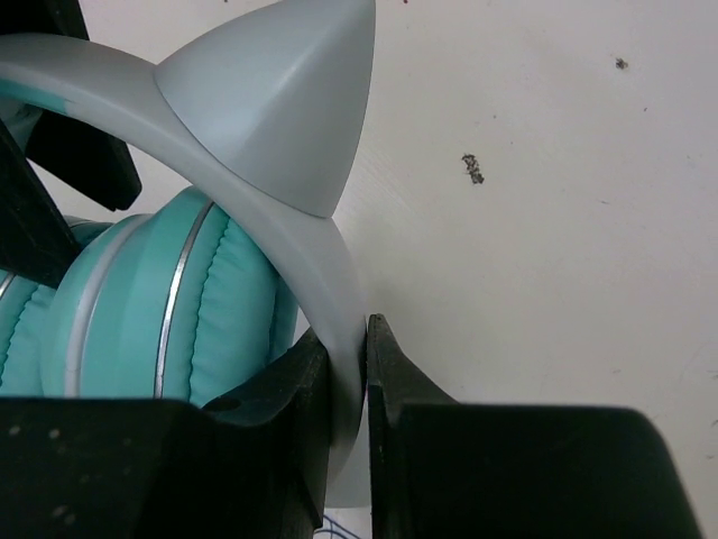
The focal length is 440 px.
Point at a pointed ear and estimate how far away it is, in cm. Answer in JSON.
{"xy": [270, 89], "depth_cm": 8.8}
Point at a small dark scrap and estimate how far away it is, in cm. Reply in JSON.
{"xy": [472, 165], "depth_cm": 38.2}
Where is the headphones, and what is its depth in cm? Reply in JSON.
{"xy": [173, 303], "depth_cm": 9.2}
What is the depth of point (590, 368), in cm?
35.8
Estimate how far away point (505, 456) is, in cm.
3.1
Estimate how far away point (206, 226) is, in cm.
9.9
